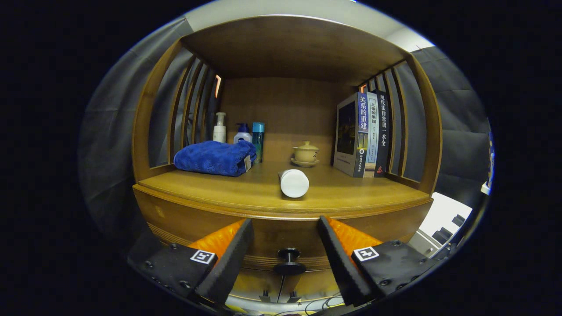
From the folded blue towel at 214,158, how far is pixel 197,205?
149 millimeters
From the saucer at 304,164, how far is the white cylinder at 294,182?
276 millimeters
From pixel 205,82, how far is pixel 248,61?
170 millimeters
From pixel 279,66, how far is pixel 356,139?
398 millimeters
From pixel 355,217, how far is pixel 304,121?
472 millimeters
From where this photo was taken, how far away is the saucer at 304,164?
469 millimeters
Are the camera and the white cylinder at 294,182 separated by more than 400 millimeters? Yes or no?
No
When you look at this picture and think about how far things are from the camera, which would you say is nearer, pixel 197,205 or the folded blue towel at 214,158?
Pixel 197,205
